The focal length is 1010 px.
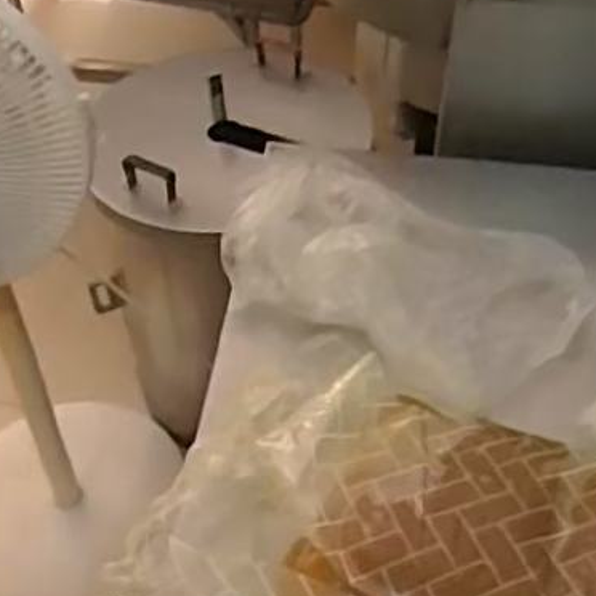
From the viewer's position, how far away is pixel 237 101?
4.696ft

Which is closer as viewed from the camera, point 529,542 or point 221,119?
point 529,542

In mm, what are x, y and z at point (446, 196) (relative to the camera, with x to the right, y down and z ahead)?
(138, -95, 934)

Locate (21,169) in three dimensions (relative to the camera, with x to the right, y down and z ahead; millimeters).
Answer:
(-258, -121, 960)

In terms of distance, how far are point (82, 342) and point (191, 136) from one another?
1.291 ft

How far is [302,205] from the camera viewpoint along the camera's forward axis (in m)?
0.84

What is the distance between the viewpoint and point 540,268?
809 millimetres

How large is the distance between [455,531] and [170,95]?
0.99 metres

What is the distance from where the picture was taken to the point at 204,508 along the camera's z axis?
675 mm

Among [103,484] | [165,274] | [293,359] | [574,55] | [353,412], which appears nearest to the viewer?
[353,412]

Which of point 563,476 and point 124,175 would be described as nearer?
point 563,476

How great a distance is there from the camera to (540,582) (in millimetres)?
570

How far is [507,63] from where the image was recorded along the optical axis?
0.90 meters

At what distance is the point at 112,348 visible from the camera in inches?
63.25

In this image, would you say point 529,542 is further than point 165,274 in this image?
No

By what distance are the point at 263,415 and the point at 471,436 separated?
14.1 cm

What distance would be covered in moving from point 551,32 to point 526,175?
13.4cm

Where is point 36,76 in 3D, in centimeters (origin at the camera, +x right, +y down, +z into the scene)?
(-23.9, -20.3, 93.8)

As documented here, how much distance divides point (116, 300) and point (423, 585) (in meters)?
1.04

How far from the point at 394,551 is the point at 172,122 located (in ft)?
3.09

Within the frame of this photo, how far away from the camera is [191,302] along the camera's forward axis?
1.50 meters

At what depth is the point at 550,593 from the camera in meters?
0.56

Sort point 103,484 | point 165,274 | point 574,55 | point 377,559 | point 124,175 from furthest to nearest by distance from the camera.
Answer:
1. point 103,484
2. point 165,274
3. point 124,175
4. point 574,55
5. point 377,559
